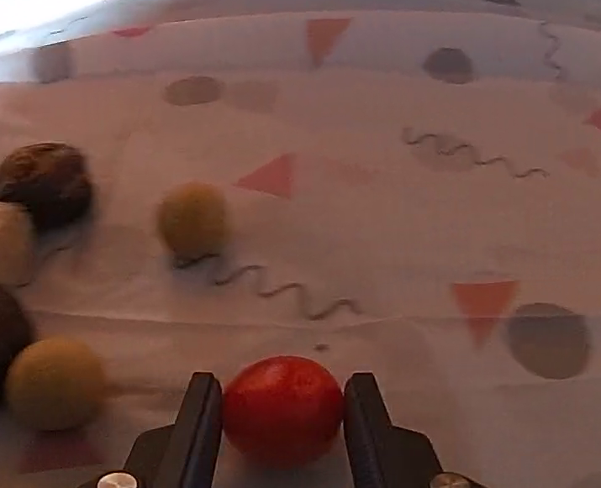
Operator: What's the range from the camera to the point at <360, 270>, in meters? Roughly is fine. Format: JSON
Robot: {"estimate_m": 0.17}
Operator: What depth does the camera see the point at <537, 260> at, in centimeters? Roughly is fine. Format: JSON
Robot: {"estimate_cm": 18}
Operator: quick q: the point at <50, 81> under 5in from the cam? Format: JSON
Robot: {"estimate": false}
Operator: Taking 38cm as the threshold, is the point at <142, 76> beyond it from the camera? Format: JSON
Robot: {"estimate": false}
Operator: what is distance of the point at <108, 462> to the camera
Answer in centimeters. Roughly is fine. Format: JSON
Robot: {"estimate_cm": 12}
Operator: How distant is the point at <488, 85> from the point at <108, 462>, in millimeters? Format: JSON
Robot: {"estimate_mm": 254}
